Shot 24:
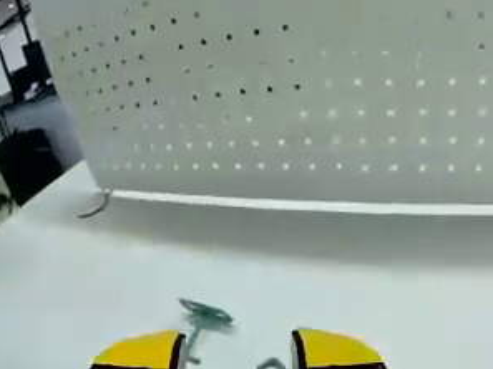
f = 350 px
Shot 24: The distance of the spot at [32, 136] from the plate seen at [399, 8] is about 254.5 cm.
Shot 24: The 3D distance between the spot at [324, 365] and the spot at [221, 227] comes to 27.6 cm.
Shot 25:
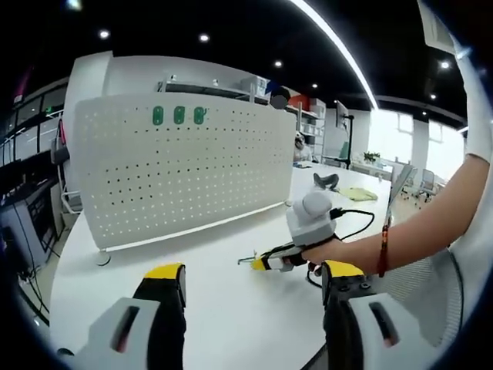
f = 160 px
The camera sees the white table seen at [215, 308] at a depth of 21.7 cm.
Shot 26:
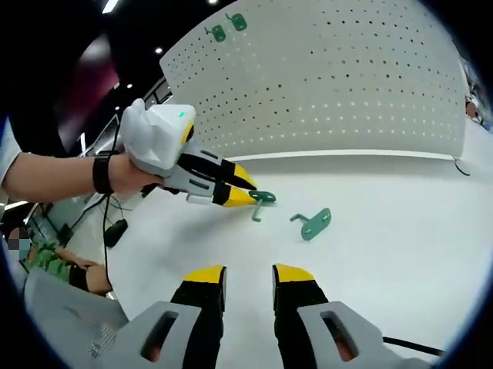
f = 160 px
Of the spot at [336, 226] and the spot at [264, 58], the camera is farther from the spot at [264, 58].
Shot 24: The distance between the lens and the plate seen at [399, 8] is 21.5 cm.
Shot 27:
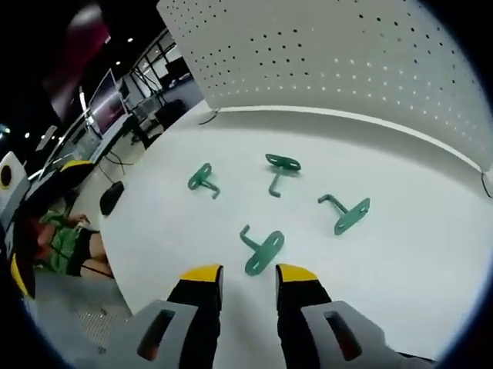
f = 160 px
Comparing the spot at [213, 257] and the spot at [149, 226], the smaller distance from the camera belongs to the spot at [213, 257].
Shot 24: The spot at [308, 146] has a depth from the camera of 31.2 cm.
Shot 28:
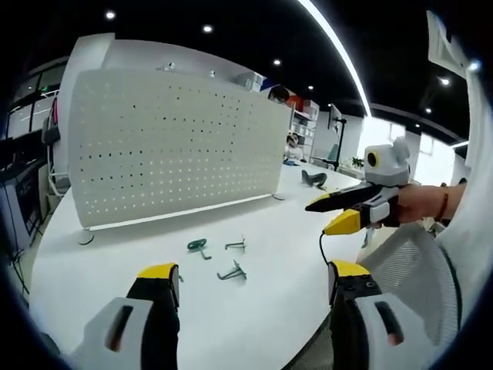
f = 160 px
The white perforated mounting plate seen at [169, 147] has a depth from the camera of 34.7 cm.
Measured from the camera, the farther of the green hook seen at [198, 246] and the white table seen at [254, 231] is the white table.
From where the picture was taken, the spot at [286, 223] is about 47.6 cm away.
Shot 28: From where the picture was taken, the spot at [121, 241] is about 26.2 cm away.
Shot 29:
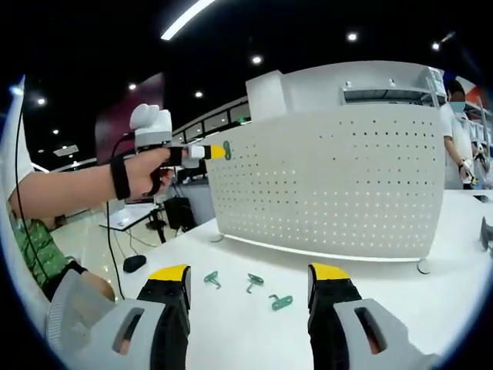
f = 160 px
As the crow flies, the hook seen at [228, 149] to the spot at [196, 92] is 374.3 cm.
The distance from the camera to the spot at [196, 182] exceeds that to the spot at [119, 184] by 255.0 cm.
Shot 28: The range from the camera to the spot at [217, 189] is 49.2 cm.
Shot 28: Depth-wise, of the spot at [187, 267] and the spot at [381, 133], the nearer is the spot at [187, 267].
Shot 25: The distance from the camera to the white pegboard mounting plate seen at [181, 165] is 37.1 cm.
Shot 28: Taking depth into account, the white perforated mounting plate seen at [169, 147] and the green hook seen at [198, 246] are 23.8 cm apart.
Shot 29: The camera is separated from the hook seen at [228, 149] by 34.2 cm.
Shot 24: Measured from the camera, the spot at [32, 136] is 215.3 cm away.
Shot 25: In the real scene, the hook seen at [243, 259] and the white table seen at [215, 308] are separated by 13.9 cm, point to point.
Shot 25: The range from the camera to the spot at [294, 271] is 31.0 cm.
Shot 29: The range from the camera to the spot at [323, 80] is 210.7 cm.
